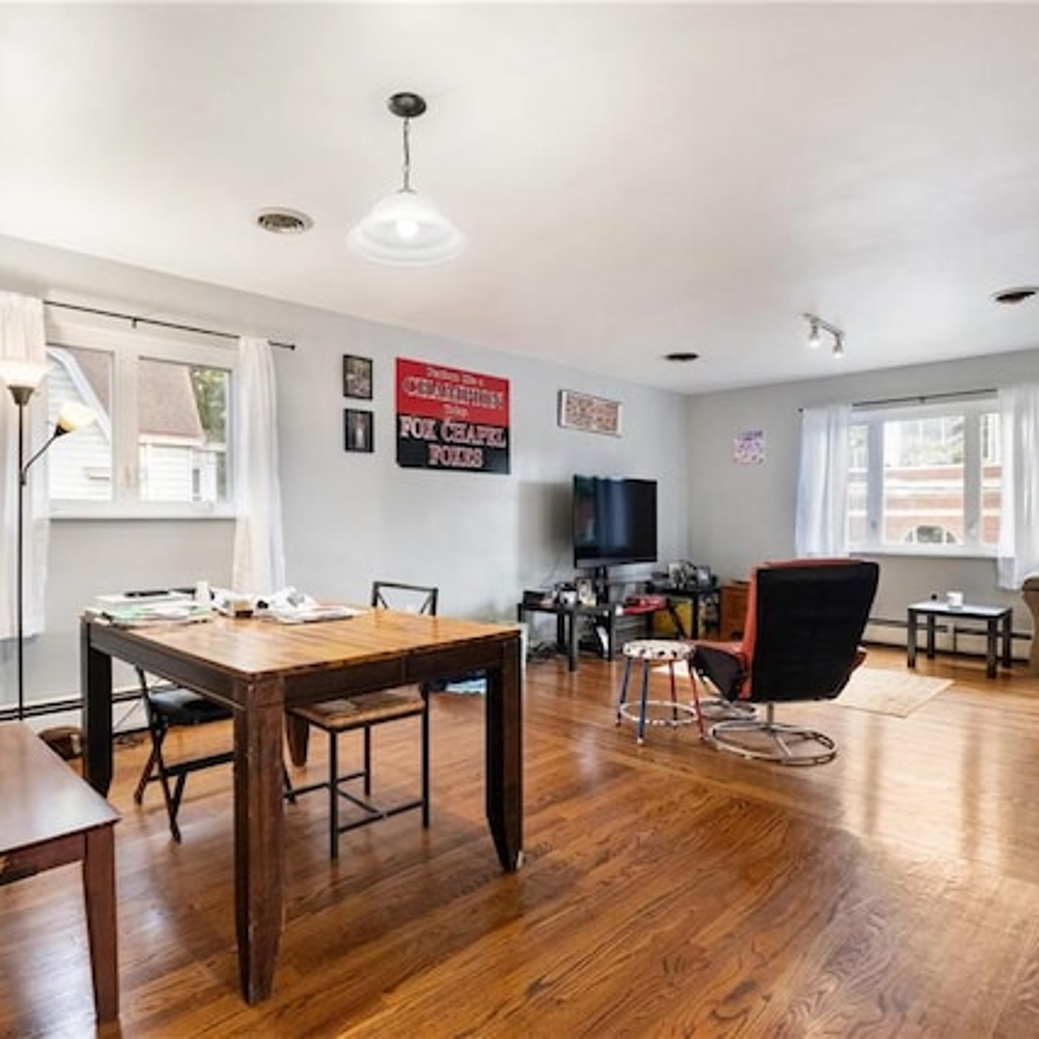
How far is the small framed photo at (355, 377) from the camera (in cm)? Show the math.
Edges: (357, 354), (357, 400)
Real span ≈ 29.5 cm
Apparent span = 400 - 354 = 46 px
Focal length ≈ 720 px
Depth = focal length × real span / apparent span = 720 × 29.5 / 46 = 461.7 cm
